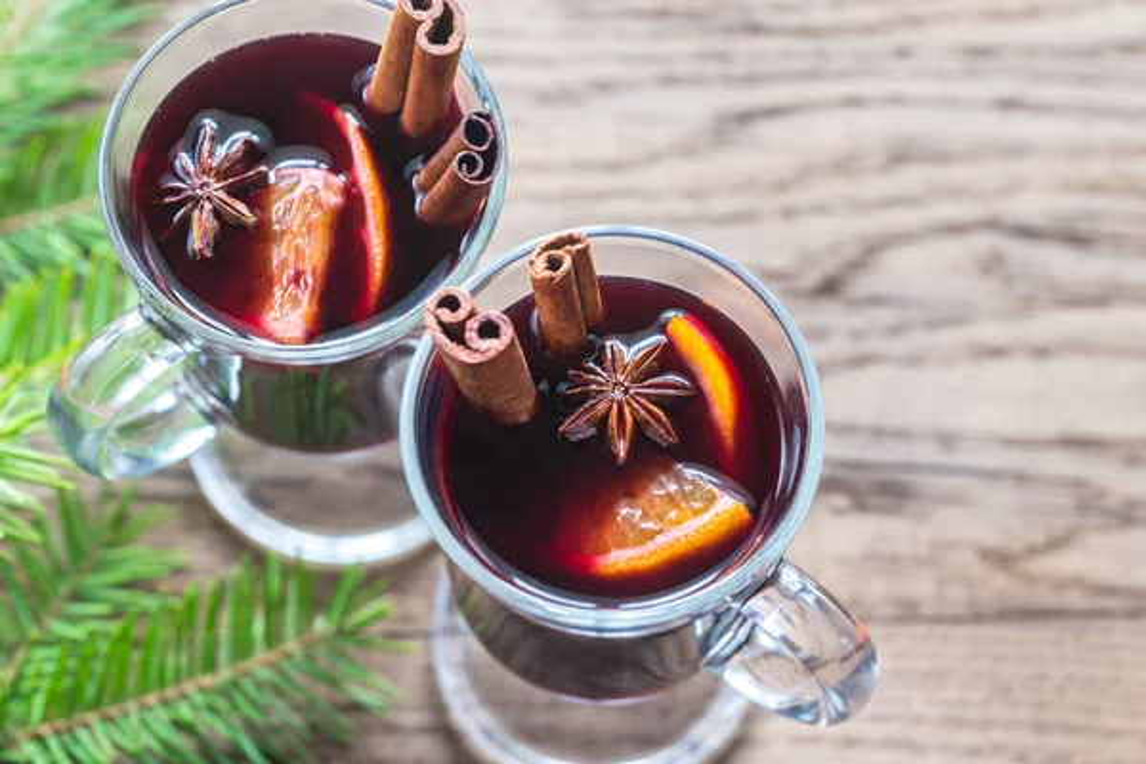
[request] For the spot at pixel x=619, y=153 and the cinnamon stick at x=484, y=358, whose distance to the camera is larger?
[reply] That's the spot at pixel x=619, y=153.
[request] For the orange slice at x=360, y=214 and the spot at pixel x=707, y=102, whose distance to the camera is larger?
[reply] That's the spot at pixel x=707, y=102.
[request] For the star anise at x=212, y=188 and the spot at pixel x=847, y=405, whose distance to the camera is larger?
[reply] That's the spot at pixel x=847, y=405.
